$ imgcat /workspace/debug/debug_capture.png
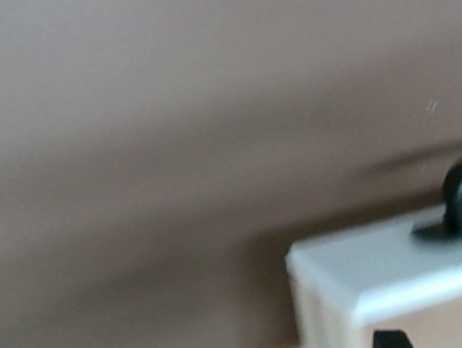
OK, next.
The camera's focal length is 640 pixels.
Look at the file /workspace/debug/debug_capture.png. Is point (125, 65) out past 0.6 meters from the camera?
No
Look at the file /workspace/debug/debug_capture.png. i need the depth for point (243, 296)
I'd say 0.468 meters.
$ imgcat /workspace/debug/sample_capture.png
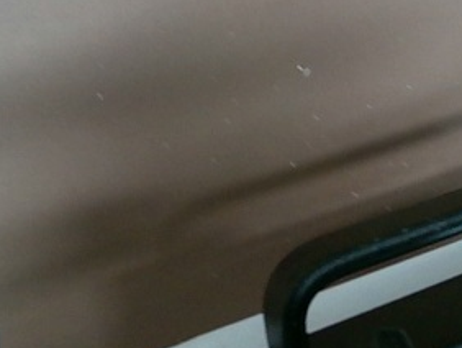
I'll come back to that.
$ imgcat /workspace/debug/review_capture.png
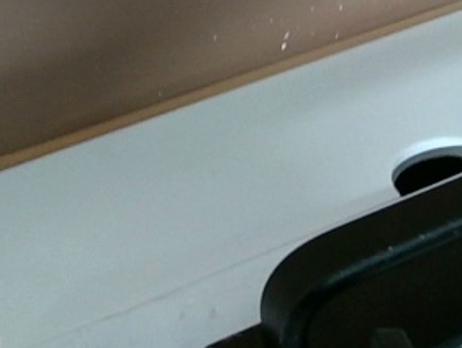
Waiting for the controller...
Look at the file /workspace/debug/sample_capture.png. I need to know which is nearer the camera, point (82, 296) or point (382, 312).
Should be point (382, 312).
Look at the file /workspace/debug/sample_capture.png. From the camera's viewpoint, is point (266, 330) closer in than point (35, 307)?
Yes
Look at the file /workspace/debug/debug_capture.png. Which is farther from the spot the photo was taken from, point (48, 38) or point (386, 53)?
Point (386, 53), I'd say.
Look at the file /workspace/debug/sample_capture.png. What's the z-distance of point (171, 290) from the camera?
It's about 0.322 meters away.
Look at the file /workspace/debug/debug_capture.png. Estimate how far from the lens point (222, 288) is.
Maybe 0.463 meters.
